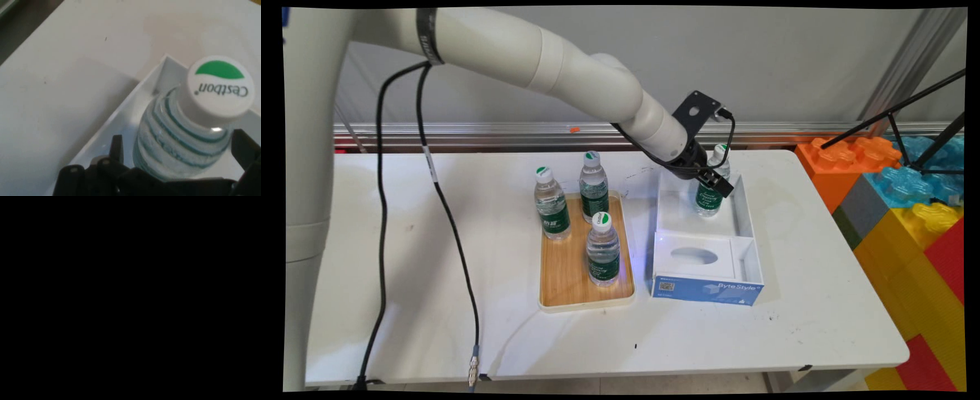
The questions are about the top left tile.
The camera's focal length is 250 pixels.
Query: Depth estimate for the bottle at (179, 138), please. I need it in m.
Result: Maybe 0.144 meters.
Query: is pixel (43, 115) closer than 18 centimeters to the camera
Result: No
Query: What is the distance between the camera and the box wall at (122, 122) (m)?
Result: Roughly 0.271 meters.
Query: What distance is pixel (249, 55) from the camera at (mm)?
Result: 361 millimeters or so.
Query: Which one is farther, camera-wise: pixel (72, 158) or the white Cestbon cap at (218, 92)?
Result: That would be pixel (72, 158).
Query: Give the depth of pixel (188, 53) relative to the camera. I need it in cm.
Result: The camera is 35.6 centimeters from pixel (188, 53).
